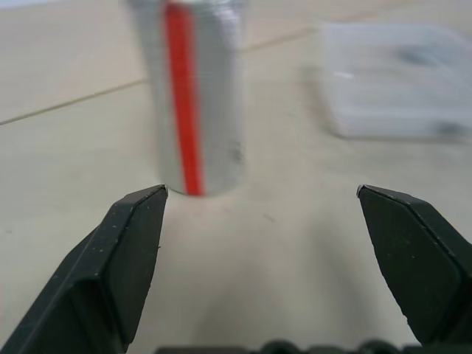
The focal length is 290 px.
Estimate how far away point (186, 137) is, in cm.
13.4
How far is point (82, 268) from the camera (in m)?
0.059
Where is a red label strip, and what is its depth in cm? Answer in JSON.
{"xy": [179, 23], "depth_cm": 10.5}
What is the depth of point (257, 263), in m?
0.126
